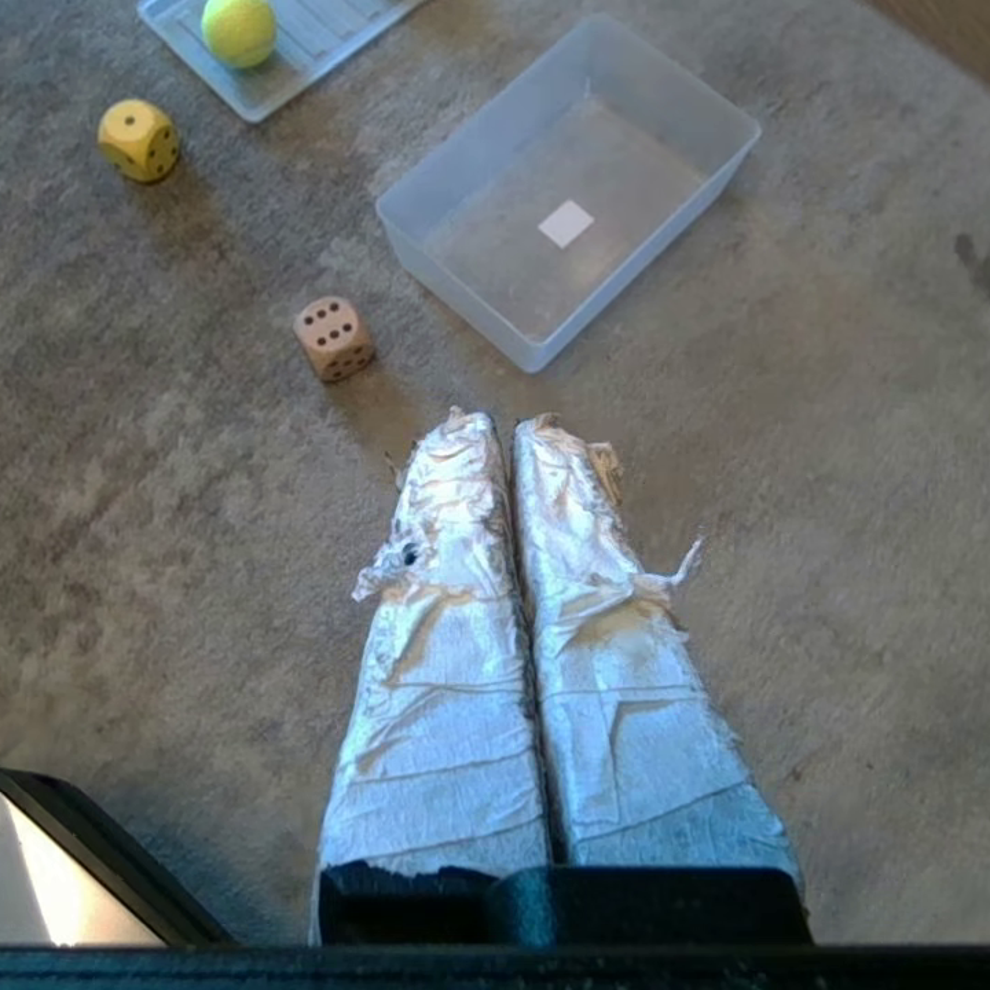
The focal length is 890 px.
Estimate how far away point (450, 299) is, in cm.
72.4
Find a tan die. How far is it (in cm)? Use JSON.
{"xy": [336, 337], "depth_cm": 68.0}
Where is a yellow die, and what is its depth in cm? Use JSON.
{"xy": [140, 142], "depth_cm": 74.1}
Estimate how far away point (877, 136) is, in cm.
76.9
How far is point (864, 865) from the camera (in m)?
0.608
